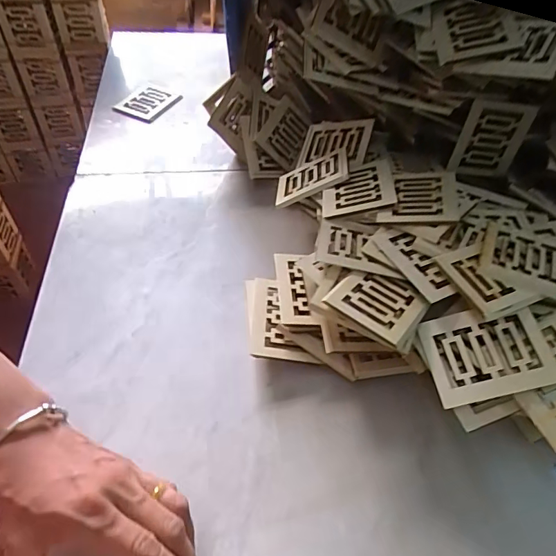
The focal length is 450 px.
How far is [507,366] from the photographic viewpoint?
306 mm

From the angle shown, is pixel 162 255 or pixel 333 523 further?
pixel 162 255

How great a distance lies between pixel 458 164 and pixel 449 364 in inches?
9.32

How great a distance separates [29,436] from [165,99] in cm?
52.2

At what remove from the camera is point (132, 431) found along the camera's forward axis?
353 mm

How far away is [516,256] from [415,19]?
22.8 centimetres

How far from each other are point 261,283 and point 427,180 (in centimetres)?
18.0

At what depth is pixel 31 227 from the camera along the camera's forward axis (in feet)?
3.268

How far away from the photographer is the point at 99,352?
40.4 centimetres

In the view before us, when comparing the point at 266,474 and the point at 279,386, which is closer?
the point at 266,474

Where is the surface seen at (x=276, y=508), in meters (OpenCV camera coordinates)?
(-0.001, 0.166, 0.320)

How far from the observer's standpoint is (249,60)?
1.658ft

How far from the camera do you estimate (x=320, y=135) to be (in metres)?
0.490

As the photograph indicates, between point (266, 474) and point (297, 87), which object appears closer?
point (266, 474)

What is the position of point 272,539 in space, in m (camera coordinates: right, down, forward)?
(-0.003, 0.180, 0.306)

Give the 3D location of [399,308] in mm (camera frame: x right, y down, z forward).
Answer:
(92, 23, 335)

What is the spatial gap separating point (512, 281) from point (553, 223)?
10.8cm

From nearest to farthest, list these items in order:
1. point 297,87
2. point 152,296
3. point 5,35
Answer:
point 152,296, point 297,87, point 5,35

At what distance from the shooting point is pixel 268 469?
1.106ft

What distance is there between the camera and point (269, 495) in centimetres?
32.6

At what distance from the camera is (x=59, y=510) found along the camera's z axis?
248mm

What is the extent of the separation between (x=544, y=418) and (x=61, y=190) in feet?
3.069

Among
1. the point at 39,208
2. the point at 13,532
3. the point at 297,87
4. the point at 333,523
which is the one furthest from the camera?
the point at 39,208
